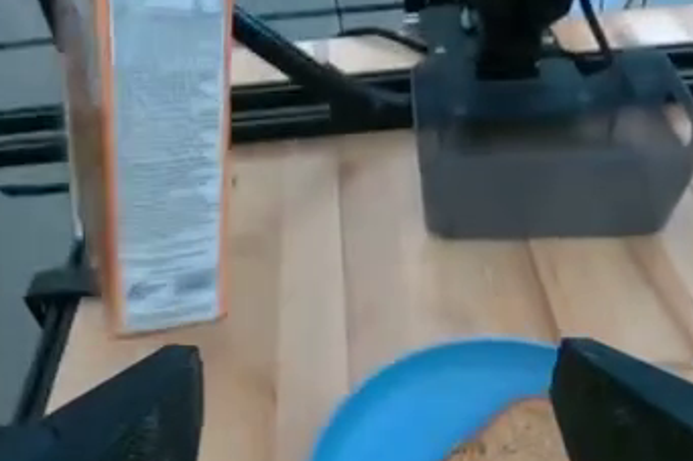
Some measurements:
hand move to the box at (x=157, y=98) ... left by 98mm / up by 6mm / forward by 254mm
